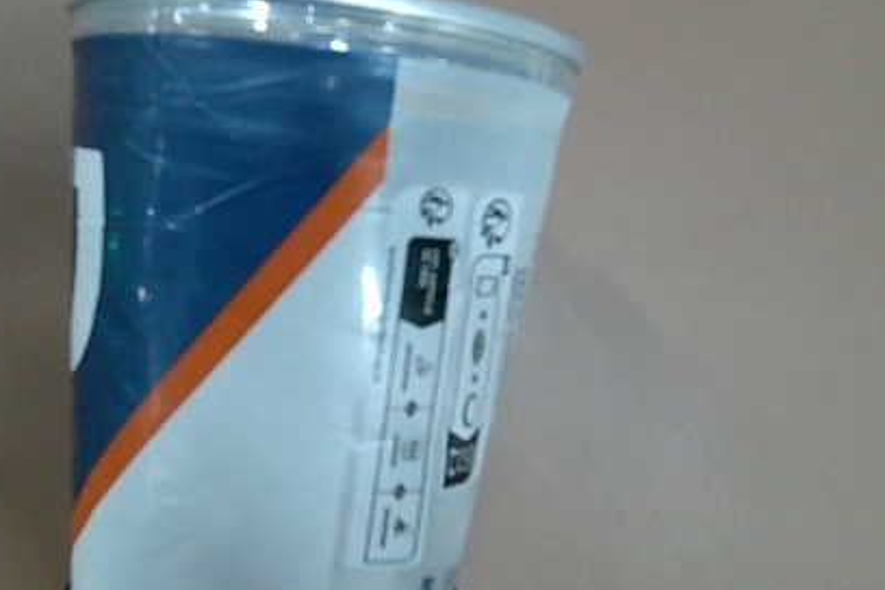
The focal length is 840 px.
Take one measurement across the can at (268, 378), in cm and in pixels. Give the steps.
Real size ~ 5.0 cm
Edge pixels: (74, 378), (497, 378)
Size in the image = 497 - 74 = 423 px
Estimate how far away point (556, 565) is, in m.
0.228
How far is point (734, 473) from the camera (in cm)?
22.8
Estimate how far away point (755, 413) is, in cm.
22.7
